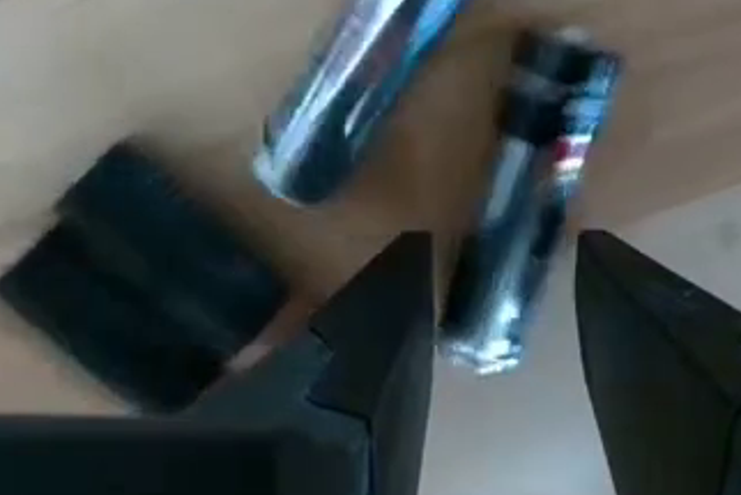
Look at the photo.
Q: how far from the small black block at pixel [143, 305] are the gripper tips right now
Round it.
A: The fingertips are 2in from the small black block at pixel [143, 305].
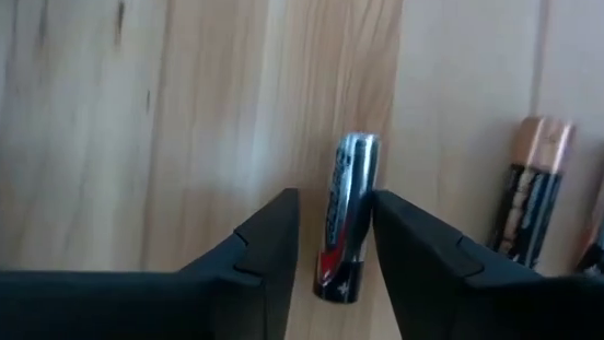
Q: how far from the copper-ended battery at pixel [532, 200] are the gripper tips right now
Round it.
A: The fingertips are 2in from the copper-ended battery at pixel [532, 200].
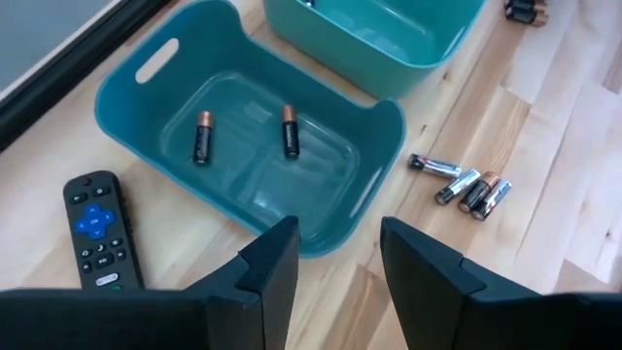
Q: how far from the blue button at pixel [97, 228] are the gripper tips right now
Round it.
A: The fingertips are 9in from the blue button at pixel [97, 228].
